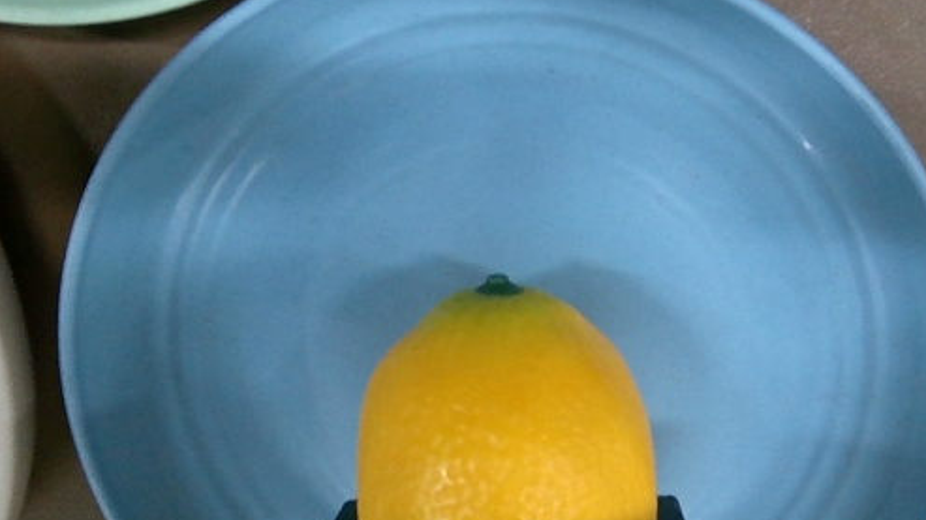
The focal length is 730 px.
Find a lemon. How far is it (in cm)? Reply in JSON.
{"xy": [509, 498], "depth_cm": 12.3}
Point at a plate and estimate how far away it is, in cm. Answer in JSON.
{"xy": [568, 113], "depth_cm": 15.2}
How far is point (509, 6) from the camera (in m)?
0.14
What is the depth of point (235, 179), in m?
0.15
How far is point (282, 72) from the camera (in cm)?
14.5
